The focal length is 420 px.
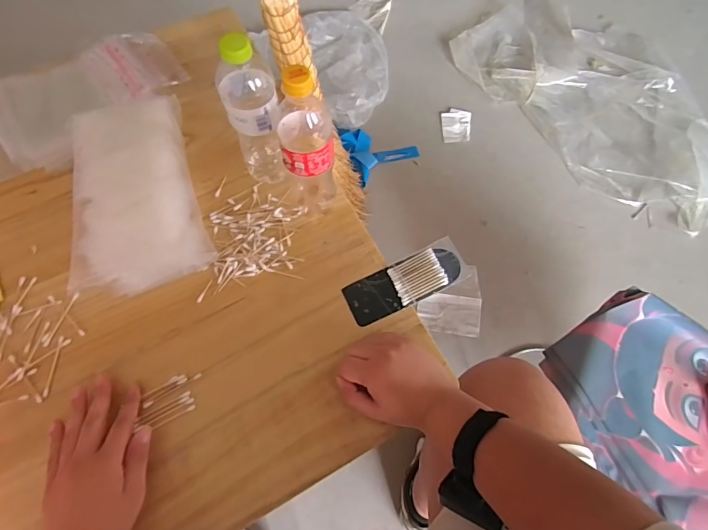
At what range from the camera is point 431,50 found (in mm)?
1318

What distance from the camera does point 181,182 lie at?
58.6 centimetres

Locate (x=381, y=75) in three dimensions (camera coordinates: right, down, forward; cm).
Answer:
(8.8, -59.3, 129.6)

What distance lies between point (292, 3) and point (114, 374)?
463mm

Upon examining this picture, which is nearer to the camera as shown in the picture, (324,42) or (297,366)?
(297,366)

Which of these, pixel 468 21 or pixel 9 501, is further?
pixel 468 21

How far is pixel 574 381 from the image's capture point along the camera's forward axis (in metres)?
0.607

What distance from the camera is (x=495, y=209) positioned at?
1138mm

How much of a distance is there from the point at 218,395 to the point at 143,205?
26.3cm

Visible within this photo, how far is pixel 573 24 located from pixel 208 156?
1.297 m

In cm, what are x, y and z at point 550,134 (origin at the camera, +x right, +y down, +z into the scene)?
(57.6, -38.4, 119.4)

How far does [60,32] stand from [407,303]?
1.504m

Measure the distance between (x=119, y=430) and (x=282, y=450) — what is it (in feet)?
0.574

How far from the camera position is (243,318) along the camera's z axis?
1.830 ft

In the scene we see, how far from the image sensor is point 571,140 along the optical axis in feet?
3.899

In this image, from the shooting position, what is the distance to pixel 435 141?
3.993 ft

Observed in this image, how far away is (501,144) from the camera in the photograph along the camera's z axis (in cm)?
118.8

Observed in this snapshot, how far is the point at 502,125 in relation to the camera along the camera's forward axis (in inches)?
47.46

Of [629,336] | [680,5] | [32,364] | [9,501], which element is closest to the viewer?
[9,501]

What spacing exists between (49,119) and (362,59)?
0.941 metres

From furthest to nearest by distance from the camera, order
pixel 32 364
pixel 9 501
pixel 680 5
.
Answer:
pixel 680 5 → pixel 32 364 → pixel 9 501

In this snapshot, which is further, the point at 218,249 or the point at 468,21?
the point at 468,21

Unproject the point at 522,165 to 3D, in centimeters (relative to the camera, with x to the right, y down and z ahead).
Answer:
(47.1, -27.9, 115.0)
